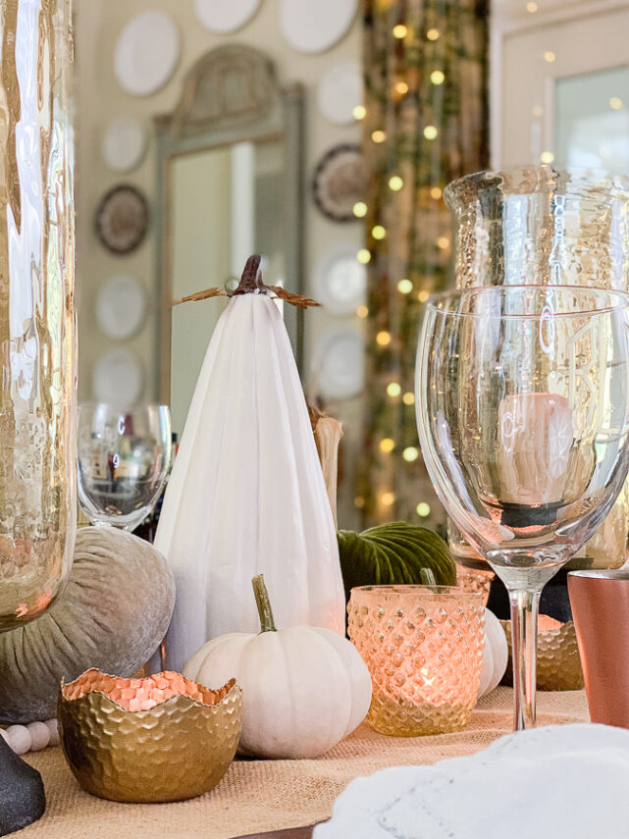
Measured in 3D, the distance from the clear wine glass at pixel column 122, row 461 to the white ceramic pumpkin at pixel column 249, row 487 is 10.5 inches.
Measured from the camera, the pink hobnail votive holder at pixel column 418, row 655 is 34.4 inches away.
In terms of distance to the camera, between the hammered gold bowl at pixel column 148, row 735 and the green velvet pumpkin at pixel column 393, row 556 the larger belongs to the green velvet pumpkin.
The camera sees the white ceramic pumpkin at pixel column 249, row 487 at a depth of 35.8 inches.
